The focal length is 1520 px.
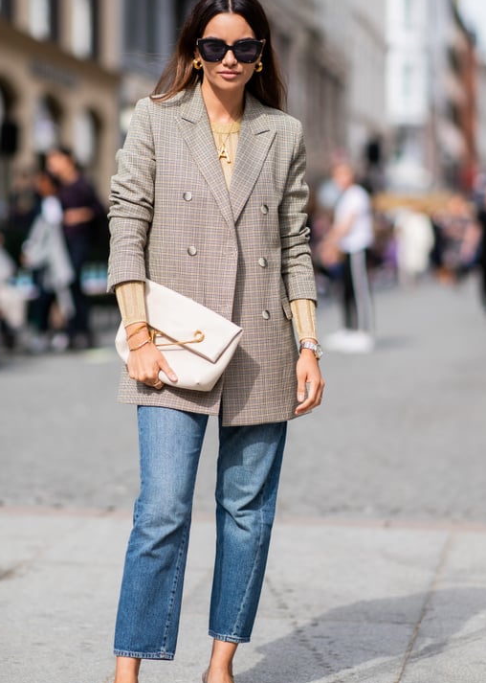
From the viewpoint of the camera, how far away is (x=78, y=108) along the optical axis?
27843 mm

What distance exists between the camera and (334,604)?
4974 mm

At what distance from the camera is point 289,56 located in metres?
46.8

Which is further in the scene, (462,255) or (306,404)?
(462,255)

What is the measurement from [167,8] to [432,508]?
27.6 meters

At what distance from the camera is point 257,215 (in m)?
3.75

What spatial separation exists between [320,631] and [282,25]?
4142 centimetres

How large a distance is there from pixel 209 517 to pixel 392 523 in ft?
2.50

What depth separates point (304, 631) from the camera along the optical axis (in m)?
4.65

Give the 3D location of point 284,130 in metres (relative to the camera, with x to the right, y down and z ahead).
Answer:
(0.11, -0.53, 3.84)

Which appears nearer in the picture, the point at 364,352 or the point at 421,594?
the point at 421,594

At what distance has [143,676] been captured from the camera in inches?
165

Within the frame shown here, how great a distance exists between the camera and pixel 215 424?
33.5 ft

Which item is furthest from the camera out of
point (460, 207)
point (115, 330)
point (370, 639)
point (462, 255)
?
point (460, 207)

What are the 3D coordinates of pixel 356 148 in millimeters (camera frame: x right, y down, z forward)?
(4465, -7575, 59953)

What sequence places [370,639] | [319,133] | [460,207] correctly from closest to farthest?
[370,639], [460,207], [319,133]

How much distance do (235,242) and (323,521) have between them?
2862 mm

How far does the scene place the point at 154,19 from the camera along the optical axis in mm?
32573

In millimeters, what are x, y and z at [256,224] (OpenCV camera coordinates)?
(34, -287, 3743)

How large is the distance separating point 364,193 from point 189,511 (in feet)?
39.7

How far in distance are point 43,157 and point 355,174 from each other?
5.86 metres

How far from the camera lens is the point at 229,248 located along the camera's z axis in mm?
3672
